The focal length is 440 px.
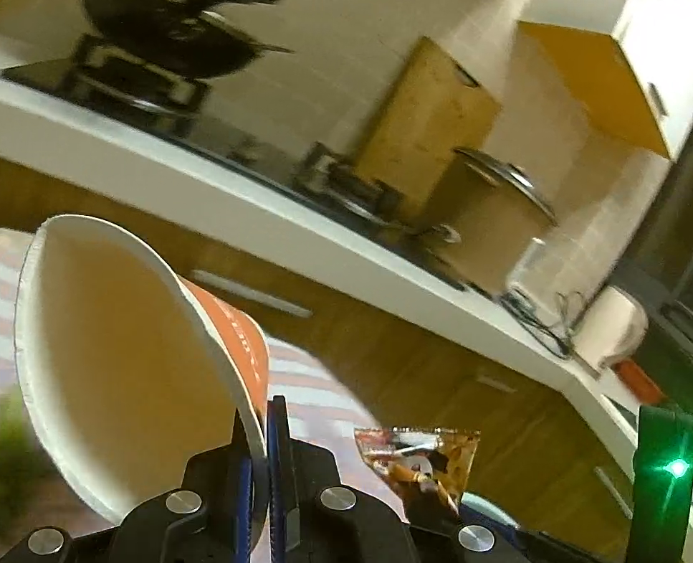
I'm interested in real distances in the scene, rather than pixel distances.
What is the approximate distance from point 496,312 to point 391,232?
0.814 ft

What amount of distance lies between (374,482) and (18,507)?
267 mm

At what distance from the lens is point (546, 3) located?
3.186 feet

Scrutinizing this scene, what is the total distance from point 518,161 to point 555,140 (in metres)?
0.181

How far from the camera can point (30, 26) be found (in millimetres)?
618

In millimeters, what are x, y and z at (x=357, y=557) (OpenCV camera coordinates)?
(4, 45, 62)

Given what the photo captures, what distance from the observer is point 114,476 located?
111 mm

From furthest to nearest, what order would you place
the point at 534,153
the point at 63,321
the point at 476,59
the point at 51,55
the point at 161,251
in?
1. the point at 534,153
2. the point at 476,59
3. the point at 51,55
4. the point at 161,251
5. the point at 63,321

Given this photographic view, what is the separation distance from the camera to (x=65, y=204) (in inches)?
13.77

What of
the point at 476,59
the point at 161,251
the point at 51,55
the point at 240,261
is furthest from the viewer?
the point at 476,59

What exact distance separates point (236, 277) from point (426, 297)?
9.80 inches

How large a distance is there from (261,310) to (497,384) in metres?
0.499

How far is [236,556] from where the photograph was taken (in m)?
0.063

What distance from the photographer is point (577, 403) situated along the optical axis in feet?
2.734

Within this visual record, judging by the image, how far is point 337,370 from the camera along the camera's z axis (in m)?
0.598

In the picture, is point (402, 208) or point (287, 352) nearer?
point (287, 352)

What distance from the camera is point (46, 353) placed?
0.367 ft

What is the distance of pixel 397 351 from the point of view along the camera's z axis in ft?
2.046

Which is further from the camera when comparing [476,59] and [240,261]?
[476,59]

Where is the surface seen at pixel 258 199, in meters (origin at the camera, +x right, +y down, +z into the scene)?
(-0.086, -0.082, 0.429)

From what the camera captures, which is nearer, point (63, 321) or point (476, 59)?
point (63, 321)

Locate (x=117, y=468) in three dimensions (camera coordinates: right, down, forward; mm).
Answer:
(-68, 58, 113)

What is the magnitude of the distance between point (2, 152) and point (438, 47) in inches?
39.60
